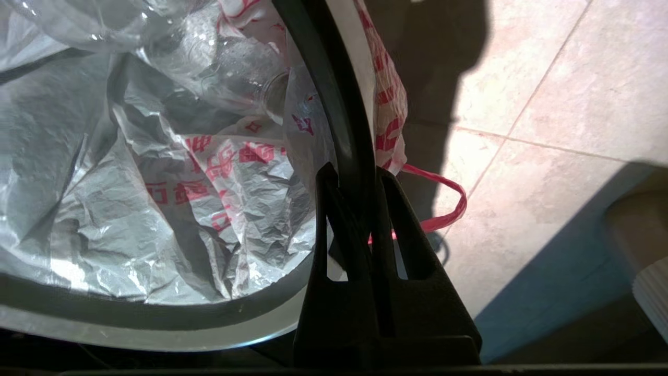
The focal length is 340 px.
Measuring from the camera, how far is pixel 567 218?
0.512 meters

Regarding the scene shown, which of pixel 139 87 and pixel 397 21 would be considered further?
pixel 397 21

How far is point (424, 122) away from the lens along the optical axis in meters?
0.420

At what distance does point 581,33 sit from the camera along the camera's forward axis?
33.6cm

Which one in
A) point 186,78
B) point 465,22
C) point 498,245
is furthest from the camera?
point 498,245

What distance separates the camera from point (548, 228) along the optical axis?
529 mm

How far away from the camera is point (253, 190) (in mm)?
195

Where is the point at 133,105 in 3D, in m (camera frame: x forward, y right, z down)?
(0.201, -0.121, -0.051)

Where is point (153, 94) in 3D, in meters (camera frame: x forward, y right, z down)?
(0.201, -0.109, -0.057)

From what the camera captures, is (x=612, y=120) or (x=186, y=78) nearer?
(x=186, y=78)

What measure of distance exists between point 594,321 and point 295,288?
0.811m

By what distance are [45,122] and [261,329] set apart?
17.3cm

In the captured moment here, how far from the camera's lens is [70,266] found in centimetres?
19.8

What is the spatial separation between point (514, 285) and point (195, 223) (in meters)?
0.629

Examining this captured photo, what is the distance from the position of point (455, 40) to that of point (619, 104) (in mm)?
216

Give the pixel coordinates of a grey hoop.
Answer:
(334, 94)

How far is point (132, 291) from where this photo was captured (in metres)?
0.202

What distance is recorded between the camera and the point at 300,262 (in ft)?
0.607
